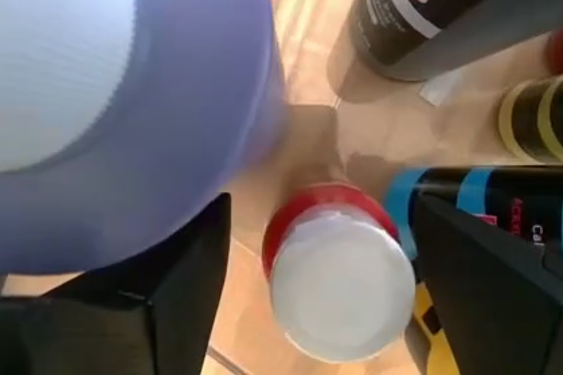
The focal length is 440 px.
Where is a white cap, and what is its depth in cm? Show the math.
Location: (340, 274)
Endpoints: (274, 266), (411, 312)
Apparent span = √((411 − 274)² + (312 − 266)²) = 145 px
Real span ≈ 2.6 cm
Distance = focal length × real span ÷ apparent span = 440 × 2.6 ÷ 145 = 7.9 cm
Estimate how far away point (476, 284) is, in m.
0.078
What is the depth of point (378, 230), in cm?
8.0
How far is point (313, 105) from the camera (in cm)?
18.1
